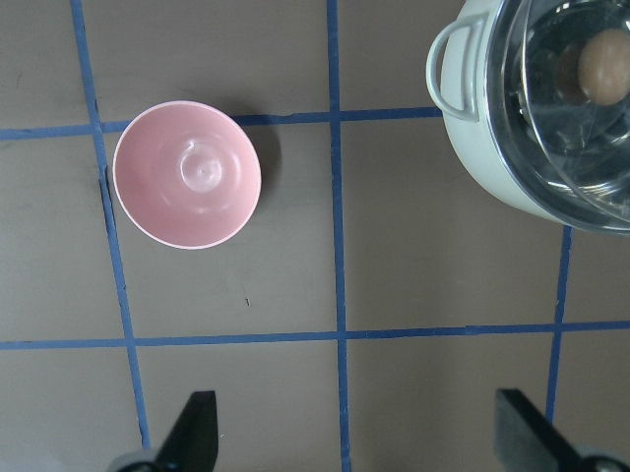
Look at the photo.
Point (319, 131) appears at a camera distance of 452mm.
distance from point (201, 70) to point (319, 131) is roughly 128mm
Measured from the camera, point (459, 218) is 473mm away.
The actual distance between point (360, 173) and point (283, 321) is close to 183mm.
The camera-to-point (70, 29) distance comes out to 433mm.
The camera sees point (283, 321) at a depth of 505mm.
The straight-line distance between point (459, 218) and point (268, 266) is 207mm.
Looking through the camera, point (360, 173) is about 462mm away.
